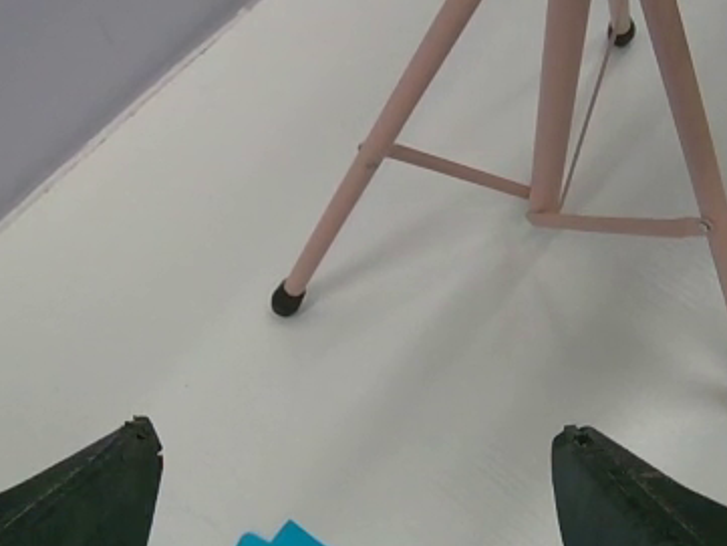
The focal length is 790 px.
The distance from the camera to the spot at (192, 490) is 49.9 centimetres.
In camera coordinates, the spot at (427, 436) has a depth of 49.2 centimetres.
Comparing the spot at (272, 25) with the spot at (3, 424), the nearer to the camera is the spot at (3, 424).
